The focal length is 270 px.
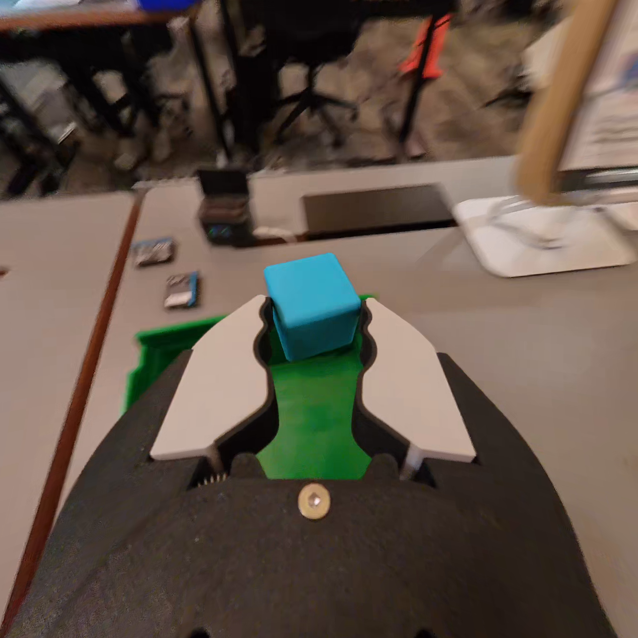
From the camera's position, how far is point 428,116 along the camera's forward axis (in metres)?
2.024

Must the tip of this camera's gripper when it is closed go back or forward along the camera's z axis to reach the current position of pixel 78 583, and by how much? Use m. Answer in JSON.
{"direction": "back", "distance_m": 0.101}

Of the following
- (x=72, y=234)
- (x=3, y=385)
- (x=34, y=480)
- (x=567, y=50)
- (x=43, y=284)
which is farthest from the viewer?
(x=72, y=234)

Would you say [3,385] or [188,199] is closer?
[3,385]

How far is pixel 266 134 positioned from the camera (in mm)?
1874

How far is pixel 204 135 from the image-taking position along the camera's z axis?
1855 millimetres

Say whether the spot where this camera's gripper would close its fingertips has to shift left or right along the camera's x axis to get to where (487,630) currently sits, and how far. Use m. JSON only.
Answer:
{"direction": "right", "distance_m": 0.025}

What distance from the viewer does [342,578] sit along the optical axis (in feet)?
0.135

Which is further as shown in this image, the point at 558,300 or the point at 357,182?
the point at 357,182

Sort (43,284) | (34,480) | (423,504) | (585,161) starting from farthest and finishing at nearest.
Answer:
(43,284) > (34,480) > (585,161) > (423,504)

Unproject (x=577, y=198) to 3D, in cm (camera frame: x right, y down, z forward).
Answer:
(25.6, -11.9, 26.5)

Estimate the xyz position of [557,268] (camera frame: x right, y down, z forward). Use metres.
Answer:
(0.349, -0.074, 0.392)

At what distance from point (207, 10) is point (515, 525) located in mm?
4785

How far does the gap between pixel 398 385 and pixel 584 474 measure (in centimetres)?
33.3

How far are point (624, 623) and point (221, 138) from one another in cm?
212.5

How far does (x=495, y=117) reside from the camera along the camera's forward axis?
2.015 metres

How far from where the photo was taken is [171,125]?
190.8cm

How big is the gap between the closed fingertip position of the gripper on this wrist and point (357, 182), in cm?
43.7

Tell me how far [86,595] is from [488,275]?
0.462 m

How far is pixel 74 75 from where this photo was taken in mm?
1369

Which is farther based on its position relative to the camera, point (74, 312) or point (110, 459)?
point (74, 312)

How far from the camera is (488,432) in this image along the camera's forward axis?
0.217 feet

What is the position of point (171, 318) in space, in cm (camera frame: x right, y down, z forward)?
(-19.4, -0.1, 35.4)

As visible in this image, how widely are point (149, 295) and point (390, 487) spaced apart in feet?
1.346

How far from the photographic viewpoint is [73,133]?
1.847 m

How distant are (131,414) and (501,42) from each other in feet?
14.515

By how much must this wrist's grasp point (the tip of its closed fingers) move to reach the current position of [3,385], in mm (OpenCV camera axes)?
(-366, 87, 167)
